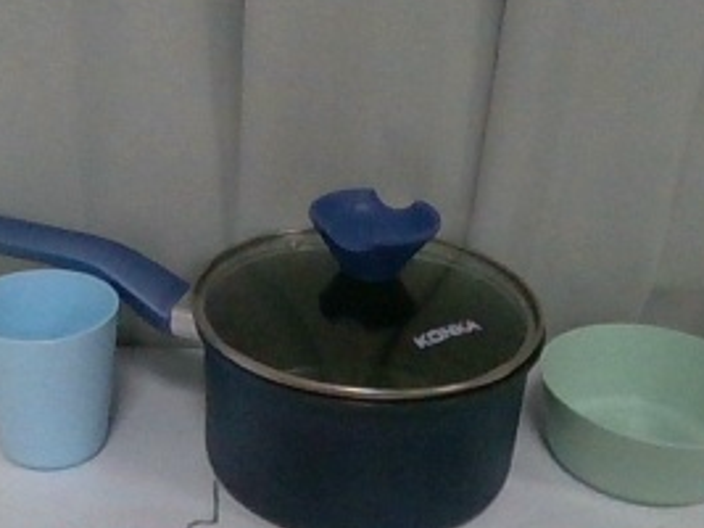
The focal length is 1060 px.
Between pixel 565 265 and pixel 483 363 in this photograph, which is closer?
pixel 483 363

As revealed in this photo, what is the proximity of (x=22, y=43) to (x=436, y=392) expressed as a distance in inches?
10.59

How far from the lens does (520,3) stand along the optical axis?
0.532 meters

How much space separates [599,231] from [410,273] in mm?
127

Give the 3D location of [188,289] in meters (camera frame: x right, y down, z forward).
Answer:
(-0.087, 0.013, 0.552)

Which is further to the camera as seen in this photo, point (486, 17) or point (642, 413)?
point (642, 413)

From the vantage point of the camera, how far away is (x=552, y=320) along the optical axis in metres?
0.635

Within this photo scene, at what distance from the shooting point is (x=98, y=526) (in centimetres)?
49.3

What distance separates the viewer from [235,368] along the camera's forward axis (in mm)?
472

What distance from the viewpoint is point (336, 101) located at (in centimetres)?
55.4

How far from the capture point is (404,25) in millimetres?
539

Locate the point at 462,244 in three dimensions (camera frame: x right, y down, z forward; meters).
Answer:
(0.061, -0.010, 0.604)

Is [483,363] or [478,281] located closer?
[483,363]

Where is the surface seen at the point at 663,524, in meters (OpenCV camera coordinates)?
(0.153, 0.129, 0.531)

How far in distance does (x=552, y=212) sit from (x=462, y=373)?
6.13 inches

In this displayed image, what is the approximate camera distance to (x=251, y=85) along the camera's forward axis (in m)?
0.542

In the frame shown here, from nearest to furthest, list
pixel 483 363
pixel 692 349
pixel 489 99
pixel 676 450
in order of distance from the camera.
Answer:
pixel 483 363
pixel 676 450
pixel 489 99
pixel 692 349

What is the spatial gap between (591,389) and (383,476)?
187 mm

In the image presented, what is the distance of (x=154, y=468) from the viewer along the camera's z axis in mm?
535

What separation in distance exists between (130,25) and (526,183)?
8.76 inches

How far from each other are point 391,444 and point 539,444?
0.466 ft

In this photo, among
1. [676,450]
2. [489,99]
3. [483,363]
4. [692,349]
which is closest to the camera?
[483,363]

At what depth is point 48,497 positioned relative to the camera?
20.02 inches
